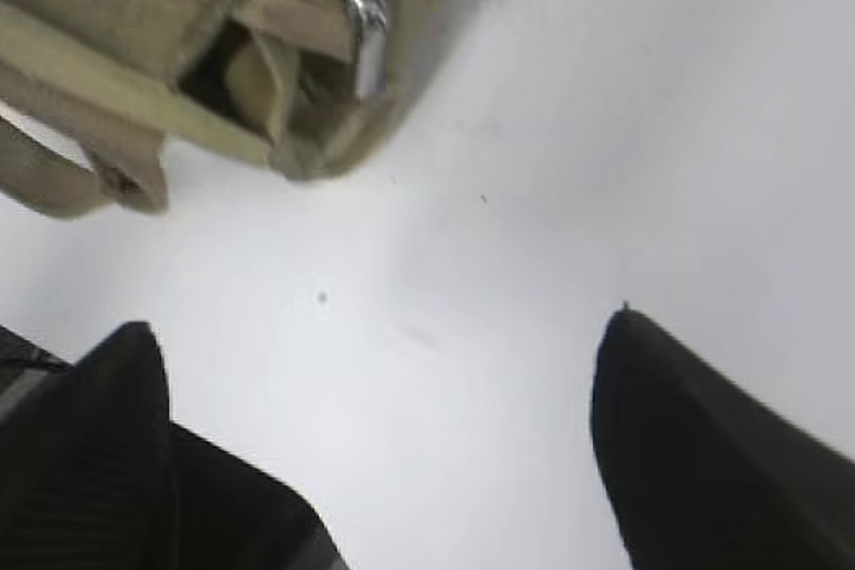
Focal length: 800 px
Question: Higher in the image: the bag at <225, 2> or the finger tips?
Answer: the bag at <225, 2>

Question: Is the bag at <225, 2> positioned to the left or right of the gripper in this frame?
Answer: left

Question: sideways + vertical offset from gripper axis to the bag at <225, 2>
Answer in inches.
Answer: left by 1.3 in, up by 1.7 in

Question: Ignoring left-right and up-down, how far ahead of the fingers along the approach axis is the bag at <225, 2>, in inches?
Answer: about 3.3 in

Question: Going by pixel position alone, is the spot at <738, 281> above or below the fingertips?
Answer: above

